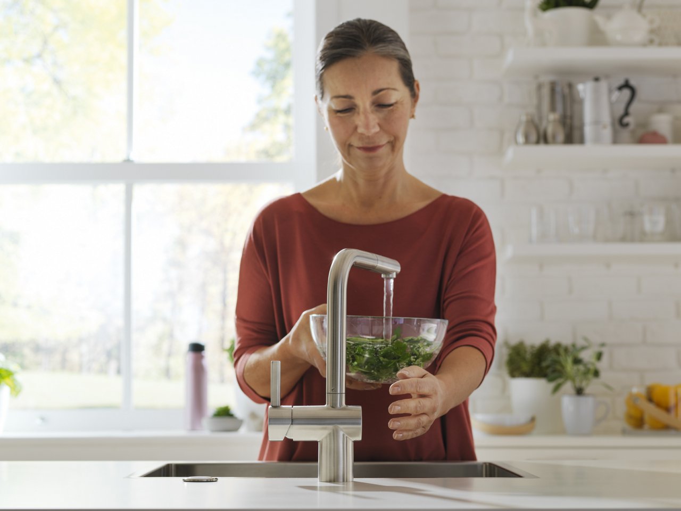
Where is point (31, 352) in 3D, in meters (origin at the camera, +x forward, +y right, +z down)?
(3.18, -1.23, 0.38)

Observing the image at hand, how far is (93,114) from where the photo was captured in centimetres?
328

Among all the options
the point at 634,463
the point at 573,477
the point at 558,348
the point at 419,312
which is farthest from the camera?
the point at 558,348

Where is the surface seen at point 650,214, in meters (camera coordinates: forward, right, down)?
(2.93, 1.13, -0.15)

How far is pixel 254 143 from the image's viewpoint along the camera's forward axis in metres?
3.29

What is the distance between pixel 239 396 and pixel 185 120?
1174 millimetres

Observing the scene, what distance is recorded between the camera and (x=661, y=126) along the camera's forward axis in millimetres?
3006

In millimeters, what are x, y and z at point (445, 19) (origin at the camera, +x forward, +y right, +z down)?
(3115, 406, -913)

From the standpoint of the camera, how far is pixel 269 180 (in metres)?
3.20

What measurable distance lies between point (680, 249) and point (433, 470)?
178 centimetres

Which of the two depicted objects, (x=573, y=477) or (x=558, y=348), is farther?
(x=558, y=348)

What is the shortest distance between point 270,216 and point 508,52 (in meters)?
1.52

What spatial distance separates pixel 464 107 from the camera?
310 centimetres

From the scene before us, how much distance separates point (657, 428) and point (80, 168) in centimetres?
236

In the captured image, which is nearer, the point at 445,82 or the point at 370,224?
the point at 370,224

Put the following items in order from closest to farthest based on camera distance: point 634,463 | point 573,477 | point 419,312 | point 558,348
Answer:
point 573,477
point 634,463
point 419,312
point 558,348

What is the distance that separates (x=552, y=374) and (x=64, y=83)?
224 centimetres

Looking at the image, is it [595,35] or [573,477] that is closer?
[573,477]

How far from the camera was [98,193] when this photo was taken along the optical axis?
323 centimetres

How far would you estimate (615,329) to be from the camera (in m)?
3.04

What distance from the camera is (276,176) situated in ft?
10.5

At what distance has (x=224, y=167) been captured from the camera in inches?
125

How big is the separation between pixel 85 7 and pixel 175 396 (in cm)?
163
